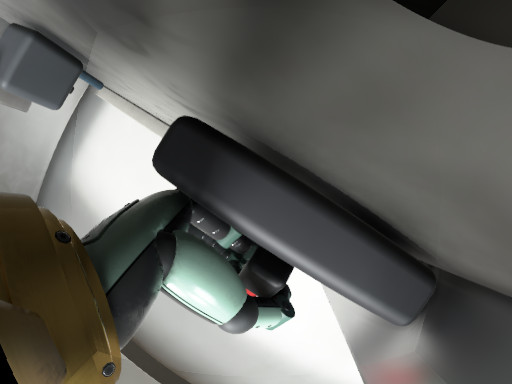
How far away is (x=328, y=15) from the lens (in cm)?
1.6

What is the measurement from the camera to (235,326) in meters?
0.079

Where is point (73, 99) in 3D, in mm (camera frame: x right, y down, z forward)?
(-512, -260, 484)

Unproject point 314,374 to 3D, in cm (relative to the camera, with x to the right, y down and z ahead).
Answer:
(18.9, 58.9, 58.3)

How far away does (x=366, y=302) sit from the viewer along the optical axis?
0.255 ft

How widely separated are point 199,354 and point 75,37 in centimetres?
83.3

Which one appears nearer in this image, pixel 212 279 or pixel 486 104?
pixel 486 104

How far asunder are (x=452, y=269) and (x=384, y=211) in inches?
2.04

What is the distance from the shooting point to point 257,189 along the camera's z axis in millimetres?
84

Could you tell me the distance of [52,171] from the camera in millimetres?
751

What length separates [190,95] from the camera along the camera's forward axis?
0.085m

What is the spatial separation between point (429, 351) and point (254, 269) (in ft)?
0.292

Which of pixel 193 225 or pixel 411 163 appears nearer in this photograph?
pixel 411 163

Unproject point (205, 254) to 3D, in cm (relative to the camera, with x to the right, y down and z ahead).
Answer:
(-1.7, 2.1, 7.7)

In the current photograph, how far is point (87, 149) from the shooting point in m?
0.726

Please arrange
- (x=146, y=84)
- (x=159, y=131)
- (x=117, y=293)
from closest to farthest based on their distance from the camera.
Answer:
1. (x=117, y=293)
2. (x=146, y=84)
3. (x=159, y=131)

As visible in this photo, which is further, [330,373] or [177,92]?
[330,373]

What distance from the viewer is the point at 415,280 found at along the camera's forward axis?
7.5 cm

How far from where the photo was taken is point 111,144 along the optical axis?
0.710m

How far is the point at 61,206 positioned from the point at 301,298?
37.97 inches

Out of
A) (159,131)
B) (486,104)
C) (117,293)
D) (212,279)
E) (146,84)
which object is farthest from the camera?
(159,131)

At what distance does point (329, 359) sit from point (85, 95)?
4.391ft

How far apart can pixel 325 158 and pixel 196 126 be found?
2.13 inches
